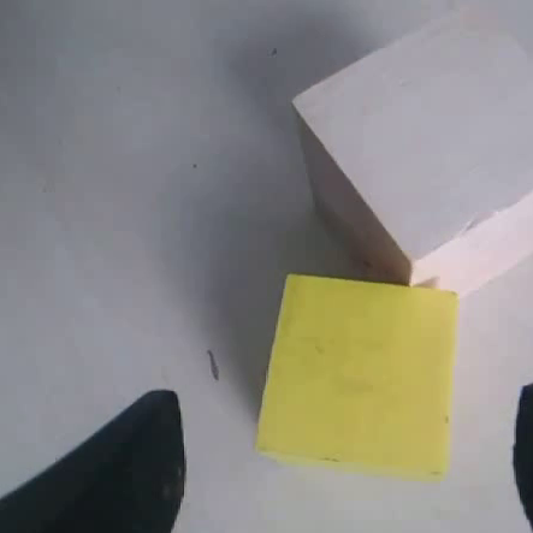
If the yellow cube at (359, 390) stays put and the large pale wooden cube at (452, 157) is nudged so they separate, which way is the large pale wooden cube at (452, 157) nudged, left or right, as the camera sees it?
right
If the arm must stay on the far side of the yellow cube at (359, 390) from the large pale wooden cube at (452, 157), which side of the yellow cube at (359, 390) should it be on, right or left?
left
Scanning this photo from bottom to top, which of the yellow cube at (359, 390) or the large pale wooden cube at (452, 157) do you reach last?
the large pale wooden cube
